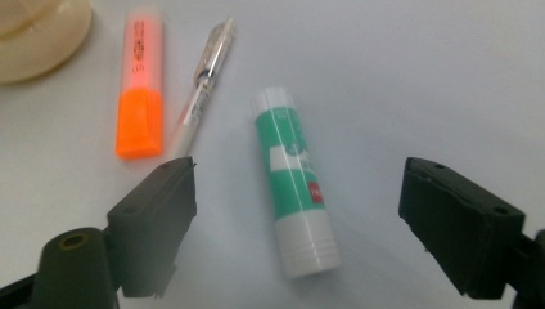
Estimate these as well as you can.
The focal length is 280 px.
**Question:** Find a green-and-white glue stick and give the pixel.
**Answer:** (x=294, y=180)

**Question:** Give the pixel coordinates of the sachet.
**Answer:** I don't see any sachet in this image.

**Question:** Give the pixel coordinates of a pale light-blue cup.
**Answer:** I can't find the pale light-blue cup in this picture.

